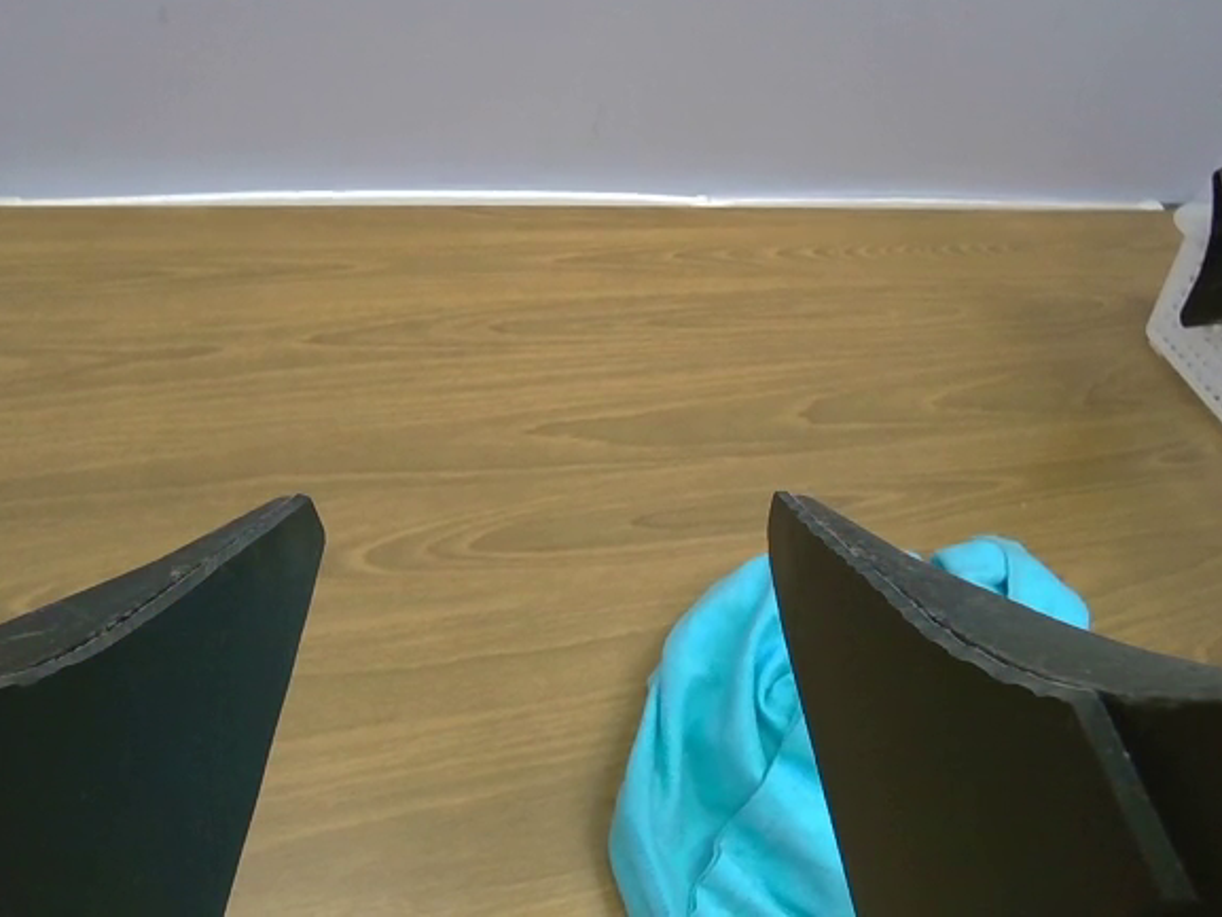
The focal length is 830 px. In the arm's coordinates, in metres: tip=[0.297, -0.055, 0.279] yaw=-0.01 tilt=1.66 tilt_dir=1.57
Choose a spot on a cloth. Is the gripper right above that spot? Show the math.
Cloth: at (723, 826)
Going straight down, the gripper lands at: (464, 905)
Error right in the picture: about 0.107 m
Error up in the picture: about 0.026 m
Picture right, in the arm's axes = (cos(yaw), sin(yaw)) = (cos(-0.01), sin(-0.01)) = (1.000, -0.010)
Picture up, in the arm's axes = (-sin(yaw), cos(yaw)) = (0.010, 1.000)
Move = error right * picture right + error up * picture up = 0.107 * (1.000, -0.010) + 0.026 * (0.010, 1.000) = (0.107, 0.025) m
New position = tip + move = (0.297, -0.055) + (0.107, 0.025) = (0.404, -0.030) m
Length of the move = sqrt(0.107^2 + 0.025^2) = 0.110 m
Lined up (within 0.02 m)? 0.110 >= 0.02, so no
